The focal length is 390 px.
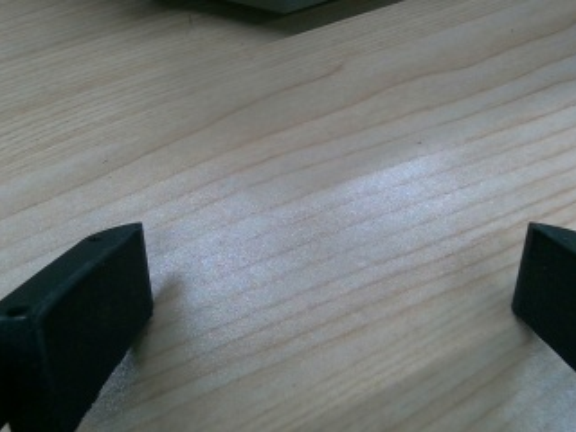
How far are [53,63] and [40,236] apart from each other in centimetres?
6.5

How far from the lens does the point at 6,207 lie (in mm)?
104

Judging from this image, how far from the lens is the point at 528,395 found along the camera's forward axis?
81mm

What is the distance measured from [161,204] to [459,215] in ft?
0.258

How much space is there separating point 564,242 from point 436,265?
2.9 cm

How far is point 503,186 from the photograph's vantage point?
4.17 inches

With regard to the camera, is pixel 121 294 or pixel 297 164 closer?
pixel 121 294

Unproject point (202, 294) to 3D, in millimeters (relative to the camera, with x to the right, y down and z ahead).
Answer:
(-20, 18, 92)

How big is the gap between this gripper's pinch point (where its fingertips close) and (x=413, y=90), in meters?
0.056

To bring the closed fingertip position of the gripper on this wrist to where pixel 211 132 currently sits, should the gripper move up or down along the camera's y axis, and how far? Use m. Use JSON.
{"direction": "up", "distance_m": 0.032}

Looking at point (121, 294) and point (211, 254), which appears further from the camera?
point (211, 254)

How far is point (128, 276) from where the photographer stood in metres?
0.076

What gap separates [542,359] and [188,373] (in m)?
0.078

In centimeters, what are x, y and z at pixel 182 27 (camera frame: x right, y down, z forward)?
(-3.7, -6.6, 13.7)

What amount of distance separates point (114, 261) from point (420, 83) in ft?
0.341

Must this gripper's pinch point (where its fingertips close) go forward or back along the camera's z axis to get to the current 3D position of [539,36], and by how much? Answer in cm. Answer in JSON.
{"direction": "forward", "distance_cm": 2.1}

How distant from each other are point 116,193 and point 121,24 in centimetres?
7.1

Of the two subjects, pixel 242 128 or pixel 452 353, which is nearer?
pixel 452 353

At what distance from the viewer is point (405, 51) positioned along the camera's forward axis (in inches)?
5.16

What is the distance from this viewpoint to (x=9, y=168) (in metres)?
0.110

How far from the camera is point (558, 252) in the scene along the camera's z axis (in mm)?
73

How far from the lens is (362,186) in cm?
10.6

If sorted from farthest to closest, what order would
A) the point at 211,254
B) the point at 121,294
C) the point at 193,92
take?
the point at 193,92
the point at 211,254
the point at 121,294

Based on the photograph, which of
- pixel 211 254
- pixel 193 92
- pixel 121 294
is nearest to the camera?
pixel 121 294

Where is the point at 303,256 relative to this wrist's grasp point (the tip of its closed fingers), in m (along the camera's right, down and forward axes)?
(-0.007, 0.002, -0.017)

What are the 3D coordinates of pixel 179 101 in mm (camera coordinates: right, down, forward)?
(-34, -35, 121)

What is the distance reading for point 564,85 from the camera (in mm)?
123
